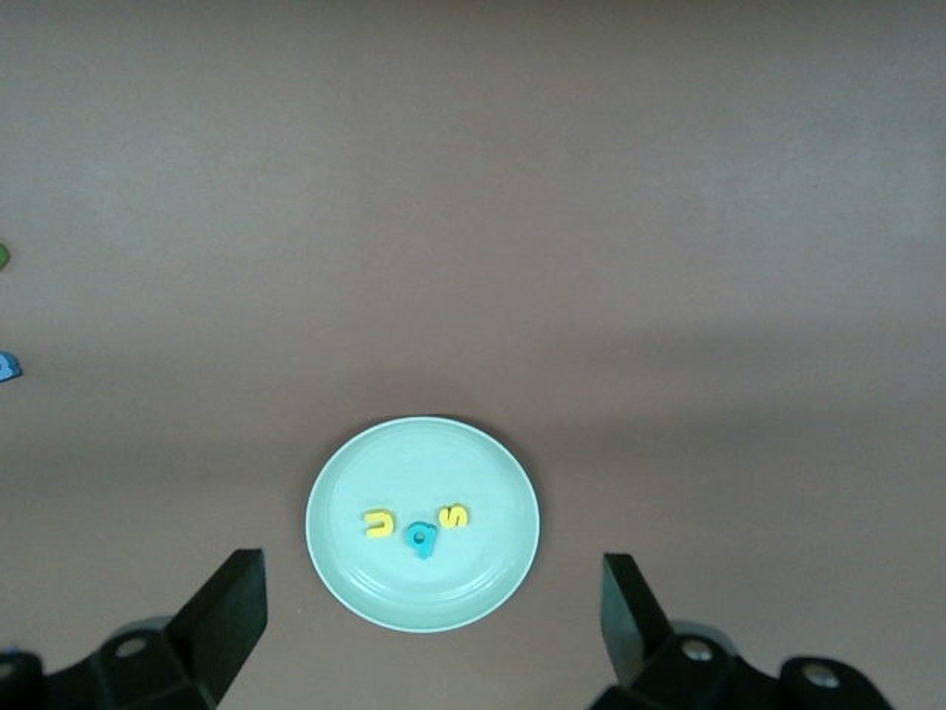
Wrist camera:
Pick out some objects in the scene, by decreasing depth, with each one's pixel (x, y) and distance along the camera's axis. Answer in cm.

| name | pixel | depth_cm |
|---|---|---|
| yellow letter | [382, 521] | 50.2 |
| turquoise plate | [422, 524] | 50.0 |
| yellow letter | [451, 516] | 49.7 |

